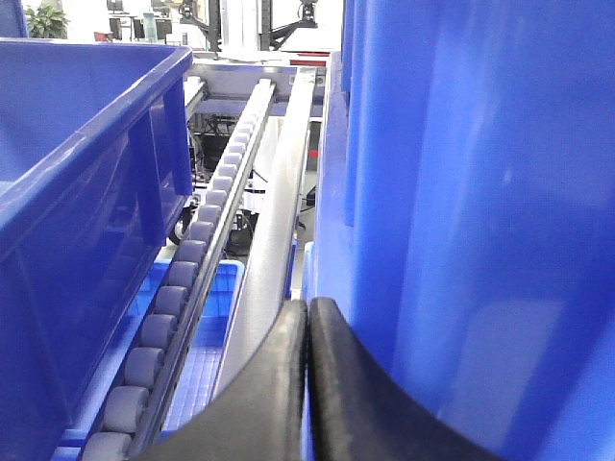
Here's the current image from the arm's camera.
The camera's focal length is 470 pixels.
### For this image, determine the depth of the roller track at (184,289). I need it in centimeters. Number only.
40.9

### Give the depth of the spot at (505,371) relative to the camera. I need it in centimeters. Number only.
11.0

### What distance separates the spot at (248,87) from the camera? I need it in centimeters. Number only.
100.8

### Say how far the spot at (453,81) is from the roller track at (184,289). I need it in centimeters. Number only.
35.4

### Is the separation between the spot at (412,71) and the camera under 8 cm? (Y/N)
N.

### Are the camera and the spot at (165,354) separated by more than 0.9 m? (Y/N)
N.

